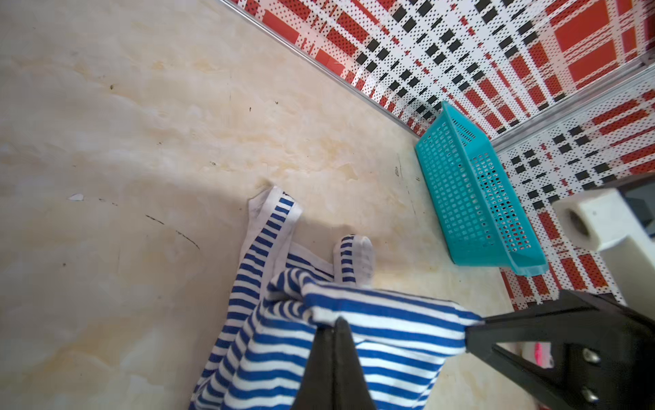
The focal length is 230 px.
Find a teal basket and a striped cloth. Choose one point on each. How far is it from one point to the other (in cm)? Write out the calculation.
Teal basket: pixel (490, 235), depth ≈ 39.8 cm
Striped cloth: pixel (408, 330), depth ≈ 11.7 cm
Offset across the image ≈ 23.8 cm
Depth offset = 39.8 − 11.7 = 28.1 cm
Total distance = √(offset across the image² + depth offset²) = √(23.8² + 28.1²) = 36.8 cm
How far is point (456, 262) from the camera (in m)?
0.453
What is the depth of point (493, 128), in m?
0.680
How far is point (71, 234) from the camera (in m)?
0.155
